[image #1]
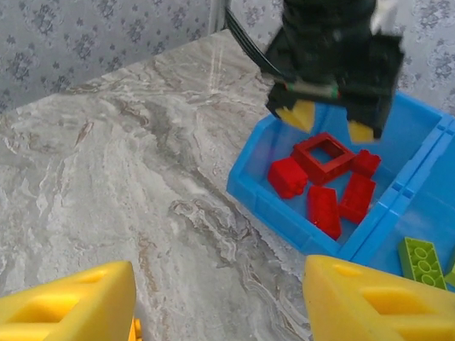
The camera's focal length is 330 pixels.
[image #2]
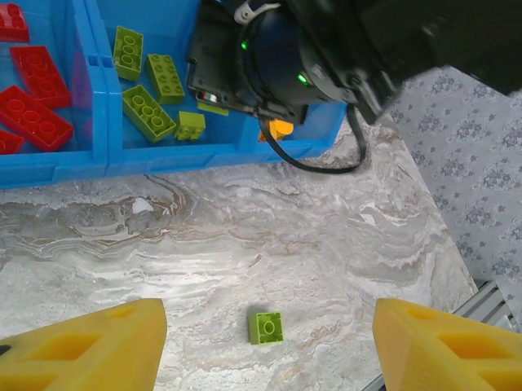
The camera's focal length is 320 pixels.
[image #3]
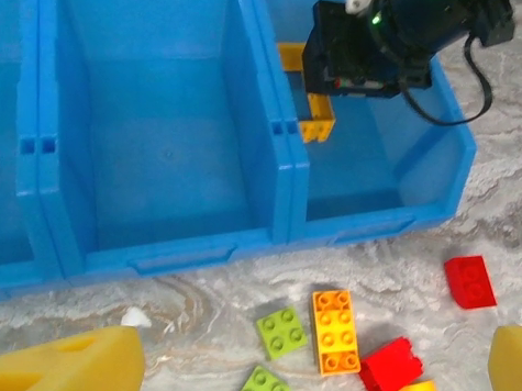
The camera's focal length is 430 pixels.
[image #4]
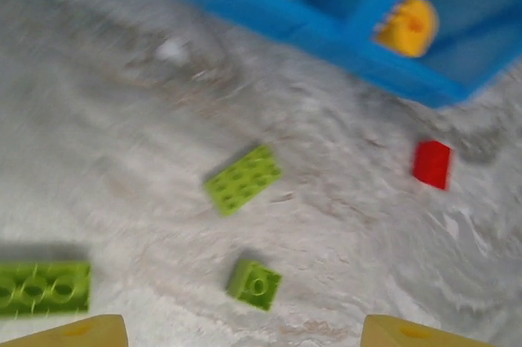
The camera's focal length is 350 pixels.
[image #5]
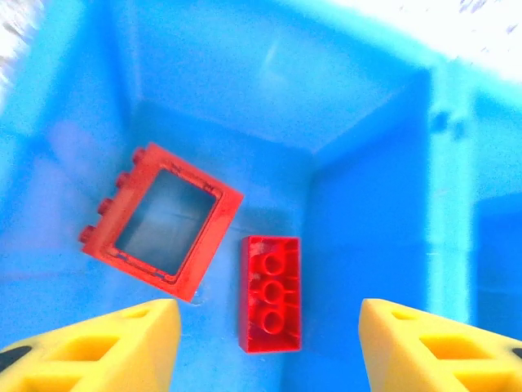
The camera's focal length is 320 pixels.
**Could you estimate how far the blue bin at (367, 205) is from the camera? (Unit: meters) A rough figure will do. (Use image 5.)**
about 0.16 m

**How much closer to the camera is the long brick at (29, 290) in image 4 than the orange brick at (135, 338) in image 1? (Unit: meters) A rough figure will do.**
0.07 m

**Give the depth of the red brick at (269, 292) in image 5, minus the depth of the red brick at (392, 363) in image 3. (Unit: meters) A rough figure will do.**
-0.14 m

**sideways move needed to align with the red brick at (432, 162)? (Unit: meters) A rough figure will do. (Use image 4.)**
right by 0.20 m

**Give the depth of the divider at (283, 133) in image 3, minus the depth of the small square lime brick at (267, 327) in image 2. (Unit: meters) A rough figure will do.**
-0.06 m

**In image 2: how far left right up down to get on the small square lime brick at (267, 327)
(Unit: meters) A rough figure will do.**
left by 0.00 m / down by 0.21 m

